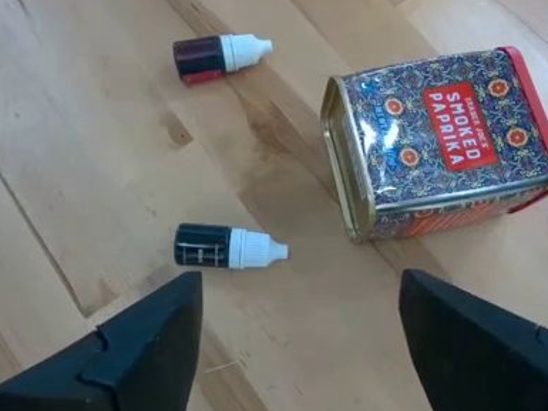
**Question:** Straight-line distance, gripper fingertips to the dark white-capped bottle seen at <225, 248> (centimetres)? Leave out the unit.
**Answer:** 9.2

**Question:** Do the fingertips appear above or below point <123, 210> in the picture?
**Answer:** below

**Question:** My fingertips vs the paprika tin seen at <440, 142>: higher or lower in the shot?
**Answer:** lower

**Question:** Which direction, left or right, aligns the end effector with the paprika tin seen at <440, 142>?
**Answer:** right

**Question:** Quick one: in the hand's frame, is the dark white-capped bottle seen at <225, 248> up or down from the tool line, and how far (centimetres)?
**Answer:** down: 2.5

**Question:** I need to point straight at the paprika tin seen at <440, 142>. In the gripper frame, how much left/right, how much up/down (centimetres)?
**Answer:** right: 5.8, up: 2.0

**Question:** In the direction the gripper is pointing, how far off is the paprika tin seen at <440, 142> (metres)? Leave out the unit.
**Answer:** 0.086

